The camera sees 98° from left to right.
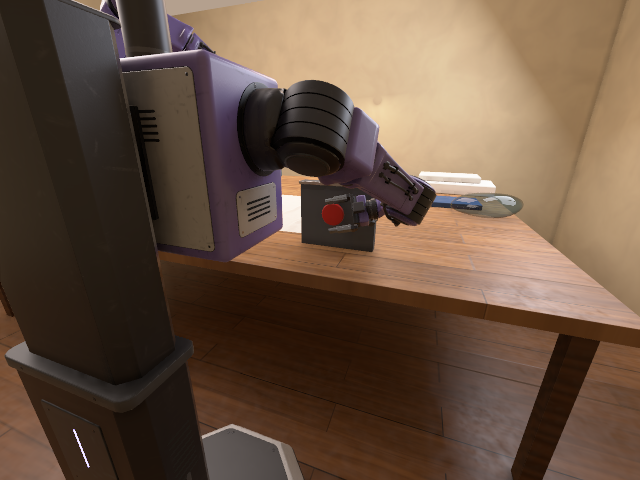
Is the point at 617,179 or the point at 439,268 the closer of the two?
the point at 439,268

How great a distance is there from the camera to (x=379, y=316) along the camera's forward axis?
1878mm

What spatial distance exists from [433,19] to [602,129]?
1803 mm

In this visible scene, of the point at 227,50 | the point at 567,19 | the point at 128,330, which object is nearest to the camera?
the point at 128,330

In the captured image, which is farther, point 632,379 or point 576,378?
point 632,379

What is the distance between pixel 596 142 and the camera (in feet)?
8.00

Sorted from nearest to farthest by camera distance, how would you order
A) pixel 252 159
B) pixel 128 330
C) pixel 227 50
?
pixel 128 330
pixel 252 159
pixel 227 50

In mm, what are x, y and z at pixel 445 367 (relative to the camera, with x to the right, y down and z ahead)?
(654, 664, 1459)

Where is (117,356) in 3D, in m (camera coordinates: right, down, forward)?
(-0.231, 0.133, 0.320)

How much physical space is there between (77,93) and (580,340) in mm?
1097

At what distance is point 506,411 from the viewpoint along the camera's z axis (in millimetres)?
1223

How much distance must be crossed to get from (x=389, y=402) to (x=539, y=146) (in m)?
2.90

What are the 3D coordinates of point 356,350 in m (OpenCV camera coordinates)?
(0.205, 0.620, 1.571)

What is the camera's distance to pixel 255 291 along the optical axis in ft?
7.13

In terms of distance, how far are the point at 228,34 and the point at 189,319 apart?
3440 mm

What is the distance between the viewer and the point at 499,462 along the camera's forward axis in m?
1.03

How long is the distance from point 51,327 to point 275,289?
6.202 ft

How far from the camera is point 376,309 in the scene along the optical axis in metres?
1.96

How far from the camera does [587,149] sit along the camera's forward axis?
2.56 metres

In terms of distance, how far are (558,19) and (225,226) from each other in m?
3.58

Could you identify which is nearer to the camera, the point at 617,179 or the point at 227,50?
the point at 617,179

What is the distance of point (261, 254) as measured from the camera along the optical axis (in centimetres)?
106.0

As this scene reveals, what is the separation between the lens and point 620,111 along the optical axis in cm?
218.2
